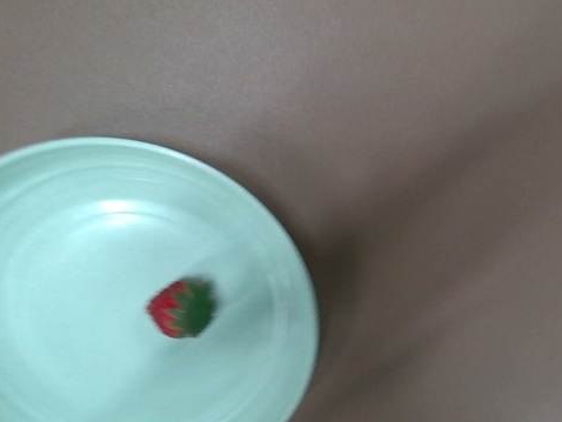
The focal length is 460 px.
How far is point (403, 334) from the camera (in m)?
0.285
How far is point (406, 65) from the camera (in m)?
0.241
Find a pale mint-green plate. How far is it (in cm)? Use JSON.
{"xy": [75, 227], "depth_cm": 23.1}
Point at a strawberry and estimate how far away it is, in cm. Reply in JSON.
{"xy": [182, 309], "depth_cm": 22.6}
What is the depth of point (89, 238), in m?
0.234
